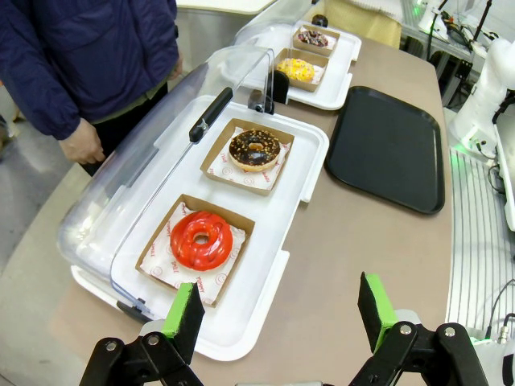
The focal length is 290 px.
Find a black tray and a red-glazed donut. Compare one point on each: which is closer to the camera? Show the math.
Black tray: at (385, 149), depth: about 58.9 cm
Red-glazed donut: at (197, 256), depth: about 39.5 cm
Compare the depths: 39.5 < 58.9
Closer: red-glazed donut
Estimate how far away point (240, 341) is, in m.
0.349
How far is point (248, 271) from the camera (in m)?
0.422
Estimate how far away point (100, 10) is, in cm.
40.9
